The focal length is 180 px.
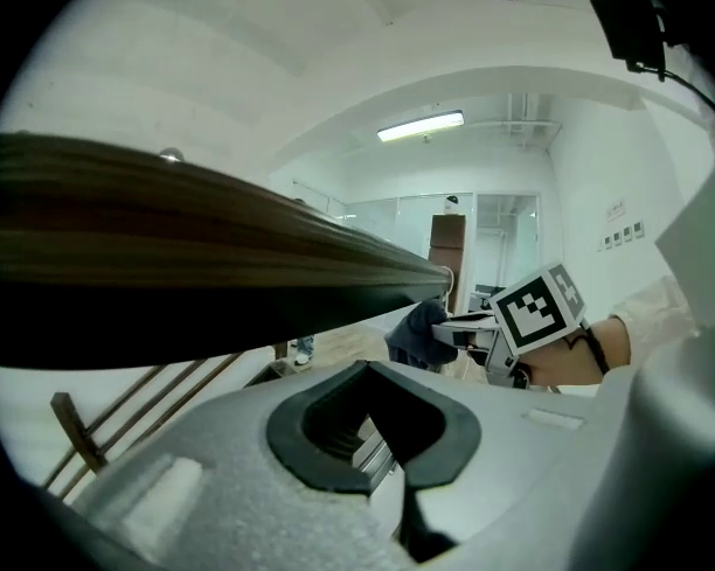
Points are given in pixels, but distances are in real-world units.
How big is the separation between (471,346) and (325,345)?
83.24 inches

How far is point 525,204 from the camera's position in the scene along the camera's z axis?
1807mm

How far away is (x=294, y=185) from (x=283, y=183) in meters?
0.284

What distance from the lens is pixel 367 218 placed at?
3.259 meters

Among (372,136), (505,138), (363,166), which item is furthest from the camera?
(363,166)

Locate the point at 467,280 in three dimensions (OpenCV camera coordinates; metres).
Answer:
(1.548, -0.053, 2.244)

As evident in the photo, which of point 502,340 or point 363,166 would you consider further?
point 363,166

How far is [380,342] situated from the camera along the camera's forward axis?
2.467 meters

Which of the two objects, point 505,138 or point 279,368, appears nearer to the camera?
point 279,368

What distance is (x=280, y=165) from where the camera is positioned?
5.941ft

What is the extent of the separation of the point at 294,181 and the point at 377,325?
2.848 m

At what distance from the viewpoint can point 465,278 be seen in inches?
89.43

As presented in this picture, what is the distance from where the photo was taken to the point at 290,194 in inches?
99.49

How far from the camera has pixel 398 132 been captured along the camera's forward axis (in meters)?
1.874

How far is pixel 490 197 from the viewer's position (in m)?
2.037

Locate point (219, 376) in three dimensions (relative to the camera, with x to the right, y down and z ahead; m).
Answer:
(-1.152, 0.770, 1.196)

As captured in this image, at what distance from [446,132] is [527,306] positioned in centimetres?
361.3

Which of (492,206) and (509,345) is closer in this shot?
(509,345)

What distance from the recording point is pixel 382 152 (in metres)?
2.973

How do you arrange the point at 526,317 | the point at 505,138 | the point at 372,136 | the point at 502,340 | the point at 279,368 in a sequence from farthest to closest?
the point at 372,136
the point at 505,138
the point at 279,368
the point at 502,340
the point at 526,317

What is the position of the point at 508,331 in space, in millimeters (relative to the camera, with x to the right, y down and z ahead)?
(151, 48, 143)

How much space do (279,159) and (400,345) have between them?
7.504 ft

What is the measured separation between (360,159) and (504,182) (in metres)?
2.803
